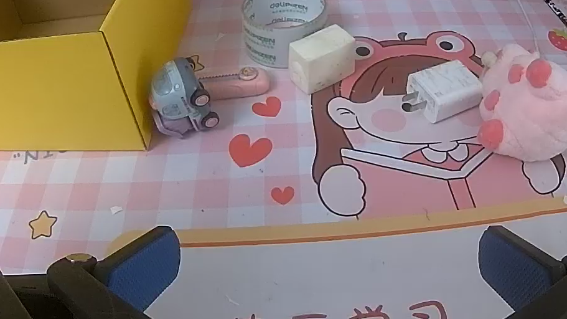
Between the charger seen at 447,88 and the tape roll, which one is actually smaller? -> the charger
Which direction, right or left, gets the yellow box seen at 46,43 over to the pink plush toy? -> right
Tell me the move, in the camera's own directions (left/right, up/down, forward/back), that brings the yellow box seen at 46,43 to where the charger seen at 447,88 is. -> right 292 mm, then down 27 mm, then forward 102 mm
If the robot picked up the tape roll, which horizontal direction would it need to carry it to reach the pink plush toy? -> right
Look at the tape roll. Is the yellow box seen at 46,43 farther from the camera than that, or closer? -> closer
The tape roll stays put while the pink plush toy is moved to it. Is that move closer to the camera or farther from the camera? -> farther
